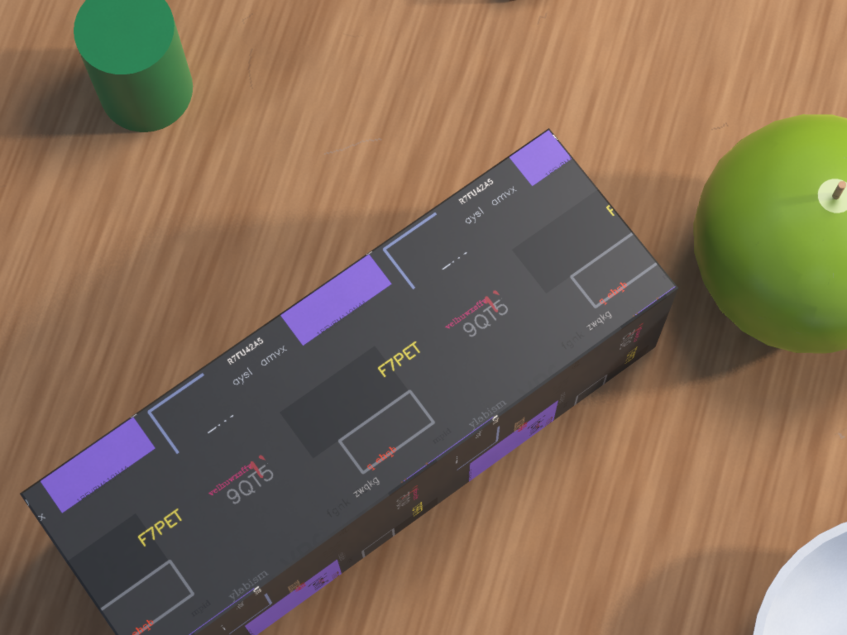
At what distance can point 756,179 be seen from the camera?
626 mm

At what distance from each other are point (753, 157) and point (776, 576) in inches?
5.42

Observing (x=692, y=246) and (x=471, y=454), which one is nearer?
(x=471, y=454)

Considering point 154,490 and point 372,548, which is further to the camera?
point 372,548

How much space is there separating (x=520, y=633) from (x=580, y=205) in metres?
0.148

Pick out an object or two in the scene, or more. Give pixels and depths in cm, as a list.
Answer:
- box [359,405]: 60.3 cm

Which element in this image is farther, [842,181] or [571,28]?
[571,28]

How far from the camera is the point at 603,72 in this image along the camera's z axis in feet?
2.333

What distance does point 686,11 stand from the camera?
71.8 centimetres

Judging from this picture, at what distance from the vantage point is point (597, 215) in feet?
2.035

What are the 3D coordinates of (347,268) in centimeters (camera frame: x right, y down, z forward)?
(-2.4, -1.6, 61.6)

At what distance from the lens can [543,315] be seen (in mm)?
611

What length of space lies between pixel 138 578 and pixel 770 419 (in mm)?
229

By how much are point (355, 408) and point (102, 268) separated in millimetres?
137

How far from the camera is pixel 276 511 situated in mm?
593

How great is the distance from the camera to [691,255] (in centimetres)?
69.0

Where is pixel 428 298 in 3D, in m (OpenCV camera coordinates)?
(0.002, -0.006, 0.612)

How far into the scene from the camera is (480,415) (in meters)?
0.601
